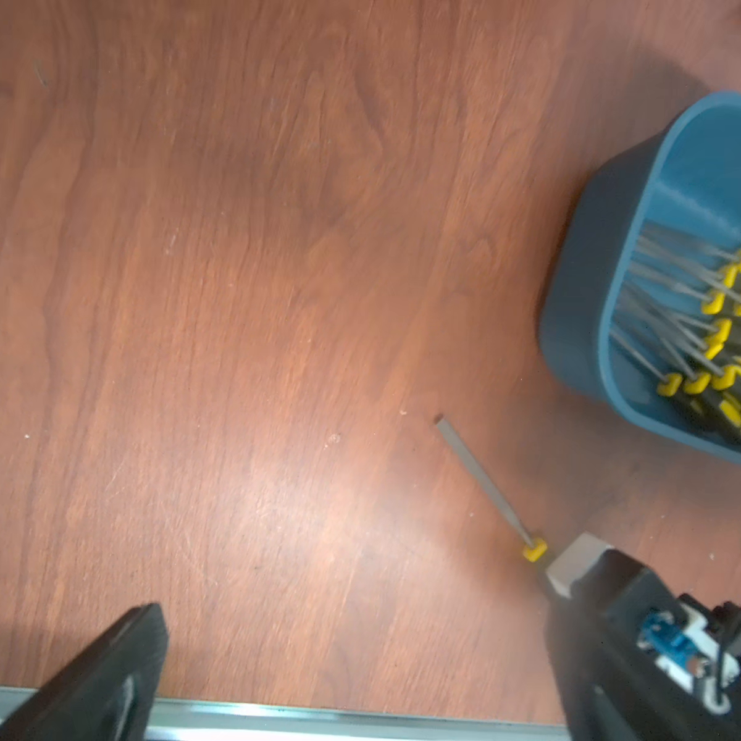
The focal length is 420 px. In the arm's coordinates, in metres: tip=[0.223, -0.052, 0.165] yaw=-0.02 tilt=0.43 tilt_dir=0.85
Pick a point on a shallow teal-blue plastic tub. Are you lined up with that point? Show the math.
Shallow teal-blue plastic tub: at (733, 178)
Going straight down, the gripper lands at: (285, 434)
Offset right in the picture ~ 0.285 m
Offset up in the picture ~ 0.146 m
Picture right, in the arm's axes = (cos(yaw), sin(yaw)) = (cos(-0.02), sin(-0.02)) = (1.000, -0.020)
Picture up, in the arm's axes = (-sin(yaw), cos(yaw)) = (0.020, 1.000)
Move = offset right * picture right + offset up * picture up = 0.285 * (1.000, -0.020) + 0.146 * (0.020, 1.000) = (0.288, 0.140) m
Target = tip + move = (0.223, -0.052) + (0.288, 0.140) = (0.511, 0.088) m
Distance to move = sqrt(0.288**2 + 0.140**2) = 0.320 m
Lined up (within 0.02 m)? 0.320 >= 0.02, so no
